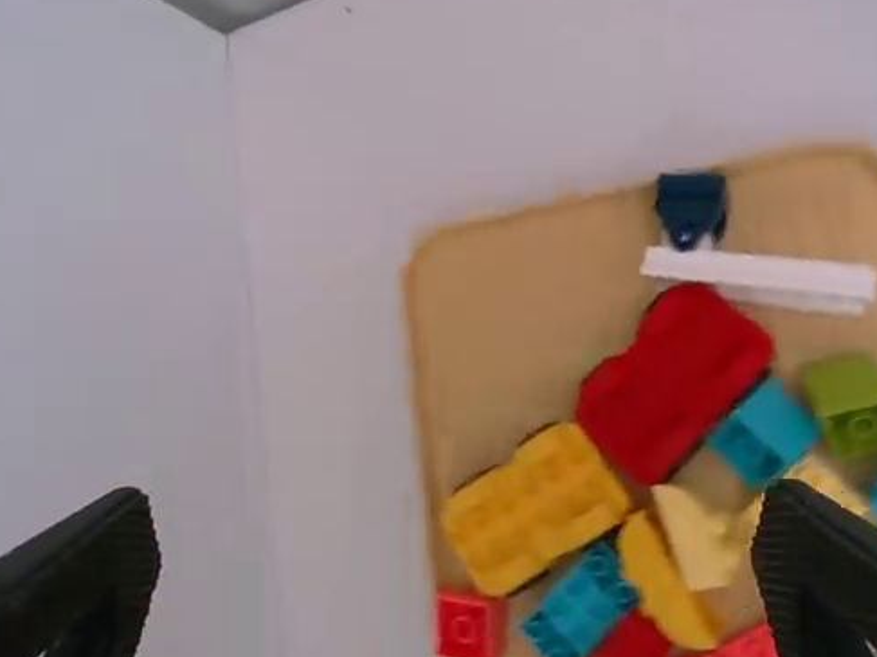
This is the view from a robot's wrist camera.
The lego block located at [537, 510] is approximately 5.3 centimetres in width.
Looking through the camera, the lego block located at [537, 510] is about 35.8 centimetres away.
